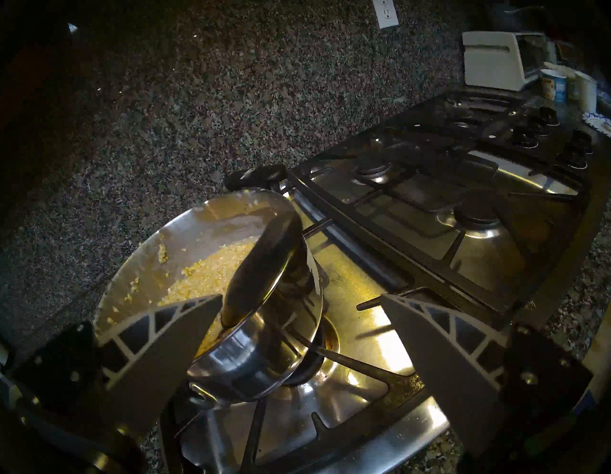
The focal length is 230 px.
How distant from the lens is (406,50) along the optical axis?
564 millimetres

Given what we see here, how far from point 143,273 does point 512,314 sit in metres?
0.366

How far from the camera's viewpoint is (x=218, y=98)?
0.461 meters

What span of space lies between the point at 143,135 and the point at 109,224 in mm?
219

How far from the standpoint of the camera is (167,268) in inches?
10.42

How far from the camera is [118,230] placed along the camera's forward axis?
49.5 cm

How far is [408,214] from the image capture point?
1.149 ft

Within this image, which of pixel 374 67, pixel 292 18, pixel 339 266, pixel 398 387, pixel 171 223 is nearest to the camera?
pixel 398 387

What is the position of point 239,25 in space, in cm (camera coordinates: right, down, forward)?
(-12.7, -42.6, 40.5)

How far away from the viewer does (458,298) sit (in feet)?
0.618

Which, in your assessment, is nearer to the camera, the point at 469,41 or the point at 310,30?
the point at 310,30

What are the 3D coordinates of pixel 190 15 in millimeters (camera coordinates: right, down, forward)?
(-215, -426, 360)

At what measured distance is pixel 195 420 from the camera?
214 mm

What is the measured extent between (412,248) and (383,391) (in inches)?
5.70

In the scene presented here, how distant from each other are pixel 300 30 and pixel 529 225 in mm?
563

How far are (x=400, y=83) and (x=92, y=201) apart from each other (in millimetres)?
839

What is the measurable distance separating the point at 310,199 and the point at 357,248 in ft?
0.453

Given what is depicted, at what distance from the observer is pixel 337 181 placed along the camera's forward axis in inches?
17.19

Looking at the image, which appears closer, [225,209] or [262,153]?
[225,209]

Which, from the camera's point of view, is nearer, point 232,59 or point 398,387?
point 398,387

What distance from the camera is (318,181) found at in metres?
0.462

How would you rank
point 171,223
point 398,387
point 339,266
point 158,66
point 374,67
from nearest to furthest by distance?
point 398,387
point 171,223
point 339,266
point 158,66
point 374,67

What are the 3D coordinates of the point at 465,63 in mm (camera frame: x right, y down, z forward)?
(550, -575, 637)
